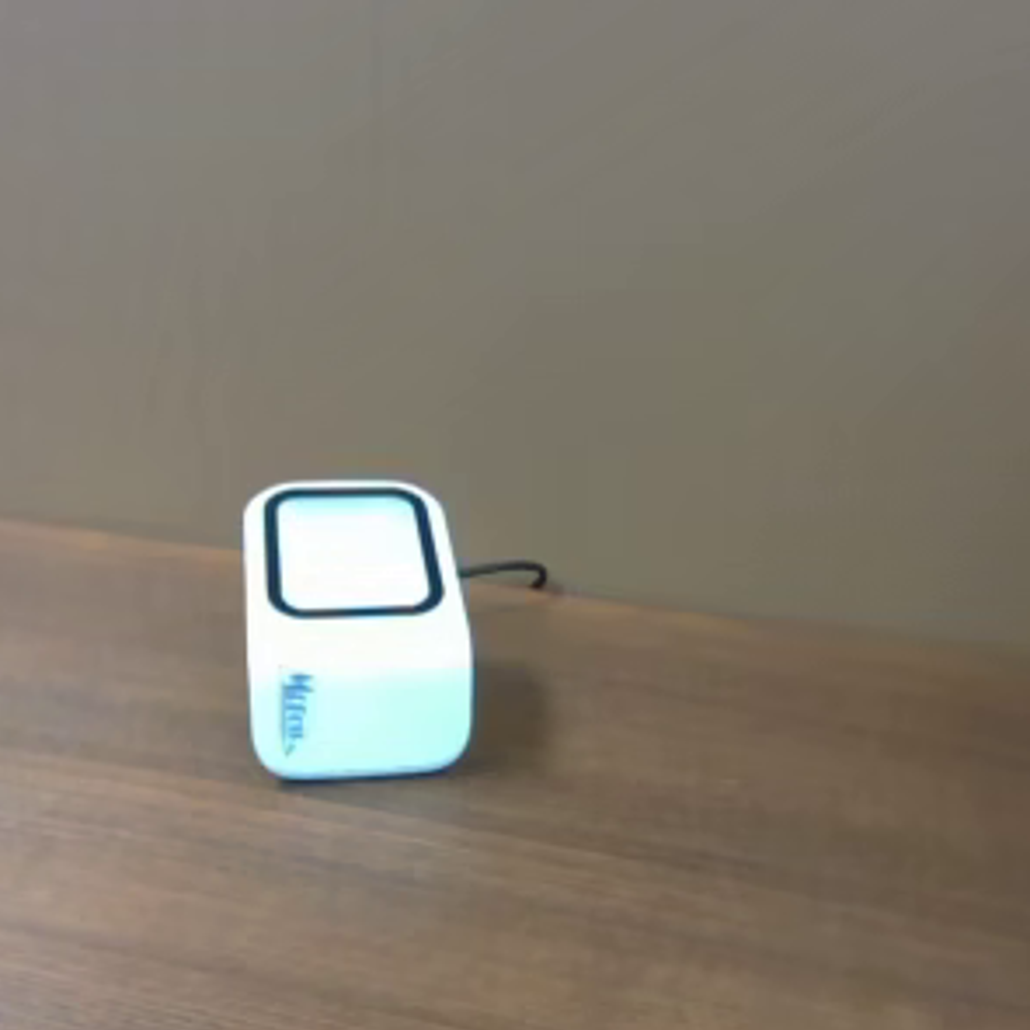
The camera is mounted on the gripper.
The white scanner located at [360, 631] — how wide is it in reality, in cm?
The white scanner located at [360, 631]: about 8.7 cm.
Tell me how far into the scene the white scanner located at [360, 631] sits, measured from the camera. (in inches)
Approximately 17.6 in.
